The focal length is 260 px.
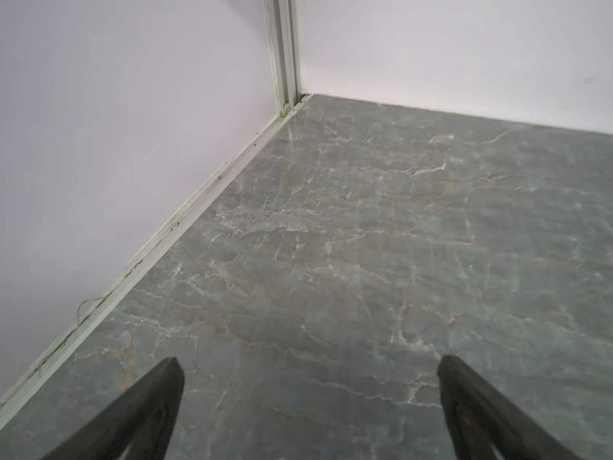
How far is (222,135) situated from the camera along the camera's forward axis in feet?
1.15

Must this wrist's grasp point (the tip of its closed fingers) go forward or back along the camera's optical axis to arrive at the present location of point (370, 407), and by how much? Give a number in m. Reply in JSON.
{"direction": "forward", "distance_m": 0.059}

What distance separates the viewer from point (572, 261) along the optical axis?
0.21m

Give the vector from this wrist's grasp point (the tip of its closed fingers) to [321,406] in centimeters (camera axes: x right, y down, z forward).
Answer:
(1.1, 4.9, 6.1)

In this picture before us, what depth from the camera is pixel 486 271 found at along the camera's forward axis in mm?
206

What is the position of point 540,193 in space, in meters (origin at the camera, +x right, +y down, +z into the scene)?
(0.230, -0.034, 0.257)

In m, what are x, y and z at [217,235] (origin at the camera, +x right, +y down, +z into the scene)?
(-0.087, 0.005, 0.250)

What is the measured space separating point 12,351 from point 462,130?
50.4cm

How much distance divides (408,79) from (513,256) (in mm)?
277

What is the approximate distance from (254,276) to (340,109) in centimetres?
29.2

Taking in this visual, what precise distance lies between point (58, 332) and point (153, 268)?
0.328 feet

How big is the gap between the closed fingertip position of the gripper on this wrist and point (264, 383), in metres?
0.09

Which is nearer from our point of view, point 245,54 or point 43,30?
point 43,30

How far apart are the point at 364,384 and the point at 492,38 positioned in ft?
1.29

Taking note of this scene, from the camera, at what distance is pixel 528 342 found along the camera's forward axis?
0.17 meters

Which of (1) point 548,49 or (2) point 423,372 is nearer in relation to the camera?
(2) point 423,372

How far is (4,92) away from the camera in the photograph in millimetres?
168

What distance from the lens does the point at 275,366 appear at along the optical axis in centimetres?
17.1

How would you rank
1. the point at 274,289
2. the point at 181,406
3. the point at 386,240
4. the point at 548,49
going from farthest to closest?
the point at 548,49
the point at 386,240
the point at 274,289
the point at 181,406

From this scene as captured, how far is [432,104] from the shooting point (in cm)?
37.7

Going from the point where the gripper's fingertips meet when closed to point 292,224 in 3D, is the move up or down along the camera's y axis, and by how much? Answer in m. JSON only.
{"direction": "up", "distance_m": 0.054}

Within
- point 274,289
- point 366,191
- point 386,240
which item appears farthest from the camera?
point 366,191

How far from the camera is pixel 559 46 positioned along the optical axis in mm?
296

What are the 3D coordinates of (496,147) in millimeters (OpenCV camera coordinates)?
(226, -93, 309)

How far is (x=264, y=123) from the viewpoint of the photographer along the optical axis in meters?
0.43

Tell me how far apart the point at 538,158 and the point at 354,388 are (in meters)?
0.31

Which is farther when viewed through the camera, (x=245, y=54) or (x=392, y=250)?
(x=245, y=54)
